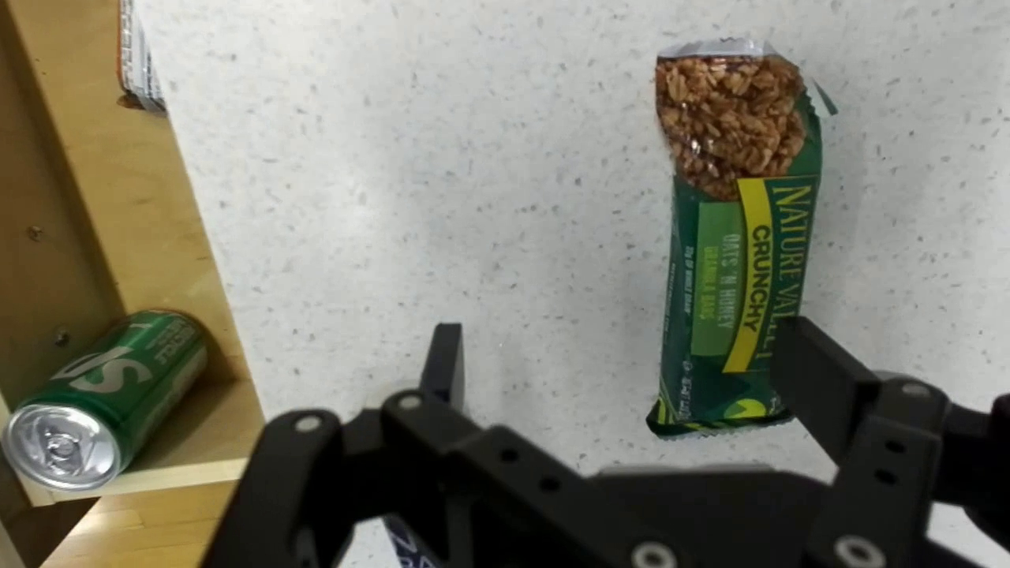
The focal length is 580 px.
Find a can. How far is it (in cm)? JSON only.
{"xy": [82, 424], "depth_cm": 27.6}
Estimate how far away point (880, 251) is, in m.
0.207
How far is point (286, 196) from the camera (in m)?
0.192
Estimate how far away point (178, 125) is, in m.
0.183
